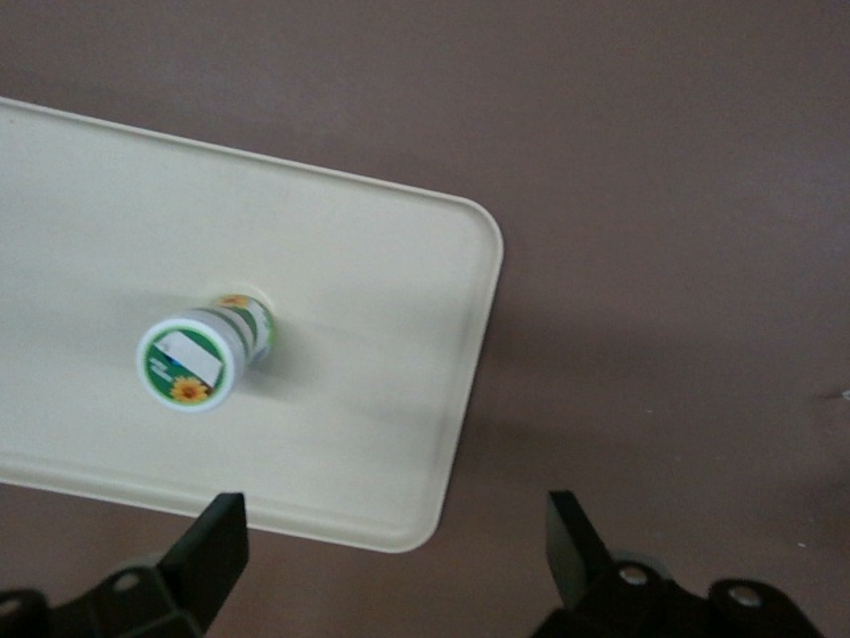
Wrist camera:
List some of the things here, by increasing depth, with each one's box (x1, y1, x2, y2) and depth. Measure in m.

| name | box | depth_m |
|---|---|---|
| white green plastic container | [137, 295, 275, 412] | 0.277 |
| white tray | [0, 98, 502, 552] | 0.355 |

